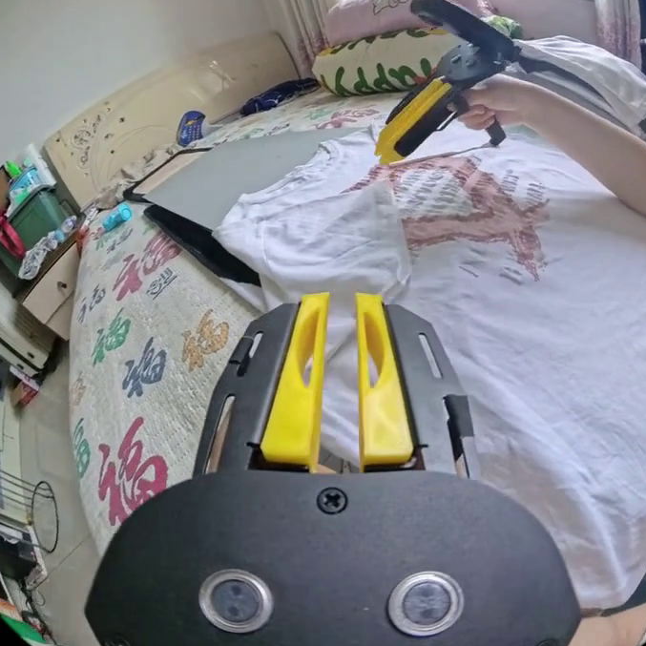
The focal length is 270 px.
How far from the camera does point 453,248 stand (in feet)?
1.075

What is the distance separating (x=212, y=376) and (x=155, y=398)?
0.122 meters

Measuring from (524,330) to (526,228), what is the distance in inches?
7.34

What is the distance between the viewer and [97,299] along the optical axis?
0.671 metres

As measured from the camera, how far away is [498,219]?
0.336m

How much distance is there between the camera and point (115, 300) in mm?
612

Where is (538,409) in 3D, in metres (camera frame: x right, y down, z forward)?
(0.201, 0.089, 0.198)

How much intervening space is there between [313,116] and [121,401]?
4.776 ft

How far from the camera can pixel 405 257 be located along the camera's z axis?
0.350 meters

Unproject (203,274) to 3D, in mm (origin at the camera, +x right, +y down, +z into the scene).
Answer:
(-240, -92, 501)

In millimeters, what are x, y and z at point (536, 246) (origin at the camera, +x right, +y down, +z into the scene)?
(299, -99, 290)

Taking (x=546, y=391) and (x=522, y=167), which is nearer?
(x=546, y=391)

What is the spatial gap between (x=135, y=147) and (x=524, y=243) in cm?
286.7

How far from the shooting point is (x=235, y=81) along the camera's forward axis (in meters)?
2.011

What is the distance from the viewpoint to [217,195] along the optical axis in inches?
29.51

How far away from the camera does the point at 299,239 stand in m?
0.455

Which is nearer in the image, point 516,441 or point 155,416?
point 516,441

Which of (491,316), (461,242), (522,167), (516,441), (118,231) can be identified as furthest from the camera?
(118,231)

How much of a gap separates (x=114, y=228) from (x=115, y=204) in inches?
26.19

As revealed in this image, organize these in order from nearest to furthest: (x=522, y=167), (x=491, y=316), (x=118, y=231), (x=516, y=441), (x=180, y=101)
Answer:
(x=516, y=441)
(x=491, y=316)
(x=522, y=167)
(x=118, y=231)
(x=180, y=101)

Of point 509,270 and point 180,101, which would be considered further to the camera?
point 180,101

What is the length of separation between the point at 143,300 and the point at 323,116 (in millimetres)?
1172

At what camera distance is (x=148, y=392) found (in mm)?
382
